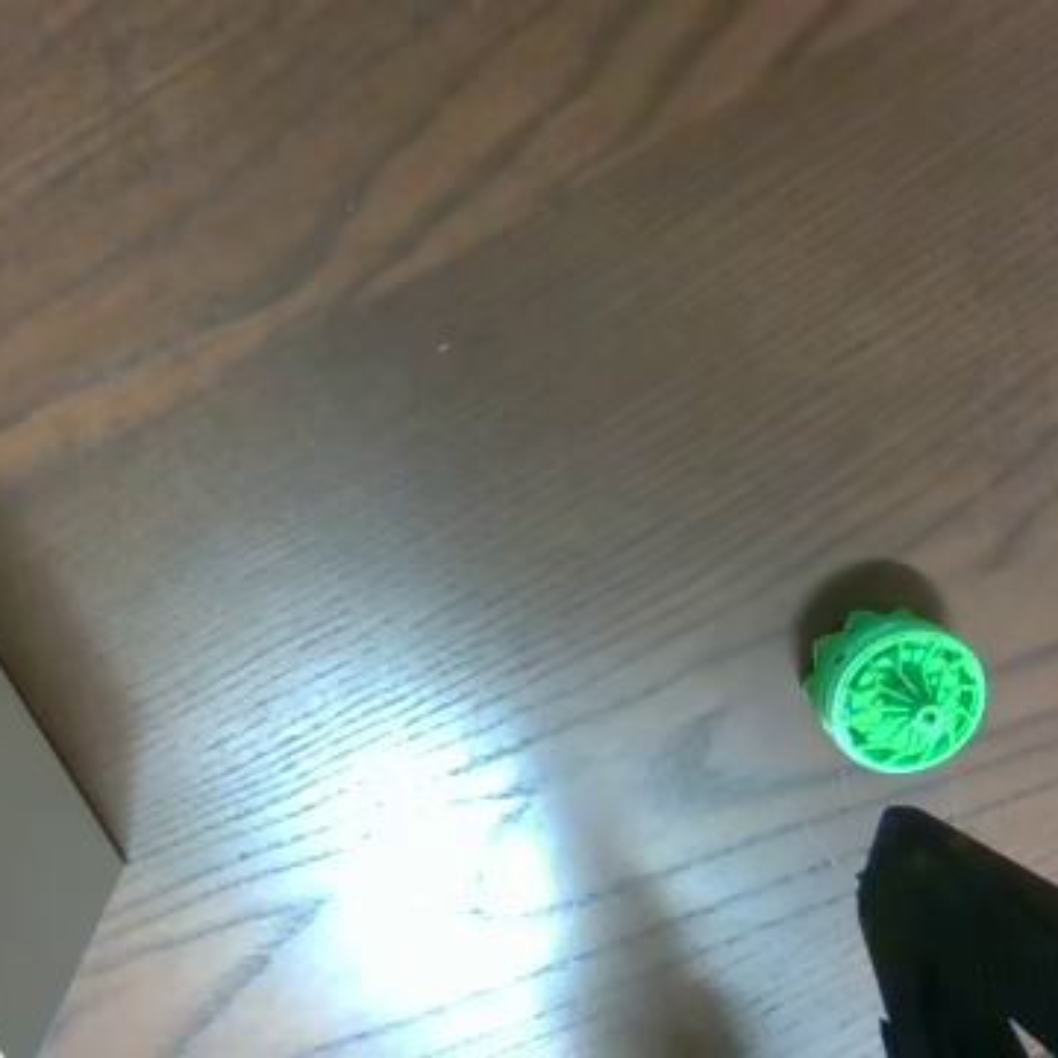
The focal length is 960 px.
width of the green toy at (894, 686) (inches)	2.1
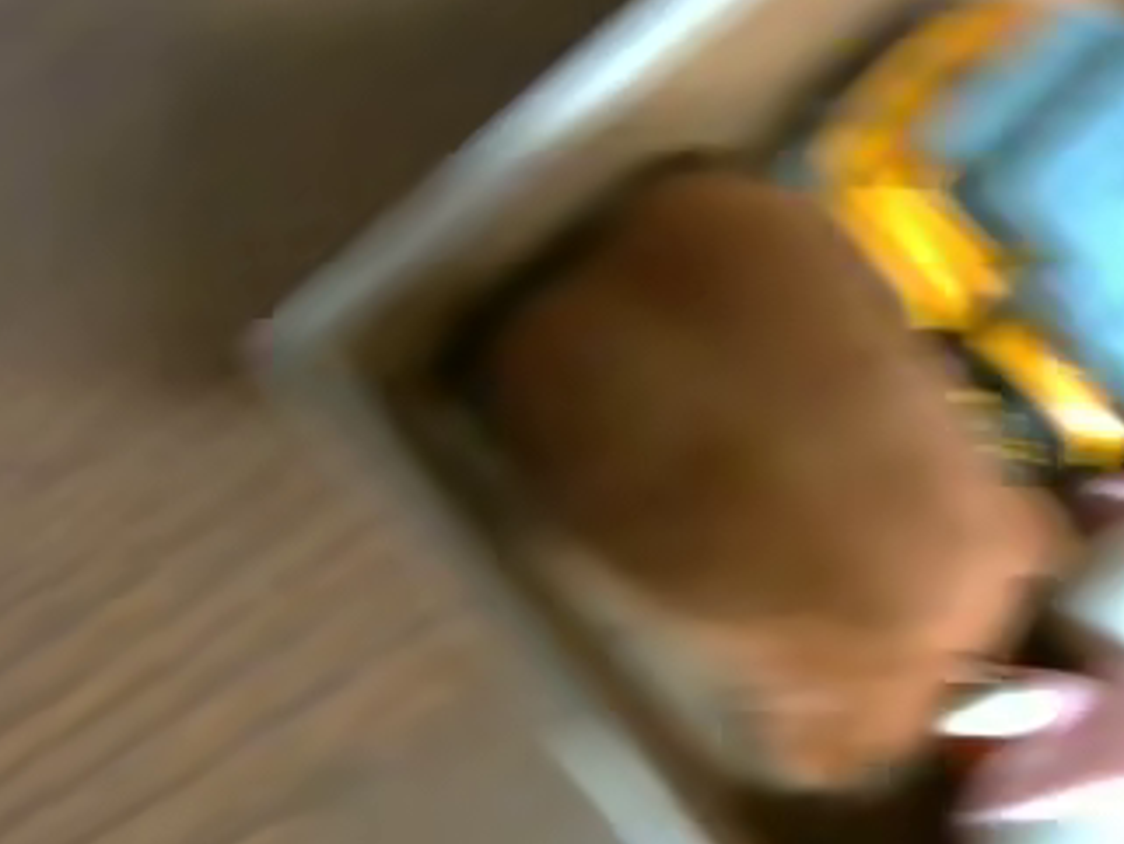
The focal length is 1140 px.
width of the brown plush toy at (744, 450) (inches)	2.5
